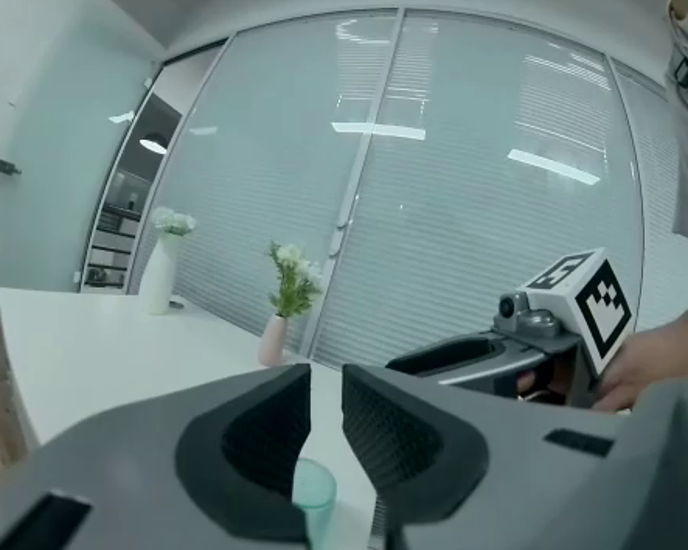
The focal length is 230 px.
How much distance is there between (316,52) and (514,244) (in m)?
1.198

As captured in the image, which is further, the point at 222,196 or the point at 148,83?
the point at 148,83

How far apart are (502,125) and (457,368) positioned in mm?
918

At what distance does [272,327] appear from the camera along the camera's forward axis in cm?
53.9

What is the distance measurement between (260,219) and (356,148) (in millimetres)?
442

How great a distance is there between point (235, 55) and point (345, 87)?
886 mm

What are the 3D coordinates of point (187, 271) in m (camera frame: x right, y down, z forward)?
(-0.682, -0.008, 0.895)

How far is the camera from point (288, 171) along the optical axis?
81.6 centimetres

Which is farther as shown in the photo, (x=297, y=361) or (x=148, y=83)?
(x=148, y=83)

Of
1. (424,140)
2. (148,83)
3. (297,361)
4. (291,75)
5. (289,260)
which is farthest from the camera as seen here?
(148,83)

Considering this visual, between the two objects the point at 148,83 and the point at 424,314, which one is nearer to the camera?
the point at 424,314

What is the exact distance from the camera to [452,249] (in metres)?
0.673

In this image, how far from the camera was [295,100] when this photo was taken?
83.8 centimetres

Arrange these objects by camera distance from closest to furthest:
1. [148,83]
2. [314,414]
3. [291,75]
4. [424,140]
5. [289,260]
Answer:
[314,414], [289,260], [424,140], [291,75], [148,83]

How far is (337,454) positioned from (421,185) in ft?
2.401

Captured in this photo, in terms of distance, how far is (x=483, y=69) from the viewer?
0.668m

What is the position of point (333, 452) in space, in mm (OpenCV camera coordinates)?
(-13, 288, 332)

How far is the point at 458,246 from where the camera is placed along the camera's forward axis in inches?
26.36

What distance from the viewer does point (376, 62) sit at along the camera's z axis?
76.7 centimetres

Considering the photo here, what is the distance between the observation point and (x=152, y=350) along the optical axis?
1.299ft

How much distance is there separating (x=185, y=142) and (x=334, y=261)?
108.4cm

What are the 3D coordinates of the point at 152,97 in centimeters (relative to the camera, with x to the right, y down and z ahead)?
(-180.7, -168.4, 144.2)

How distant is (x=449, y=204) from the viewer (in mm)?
682
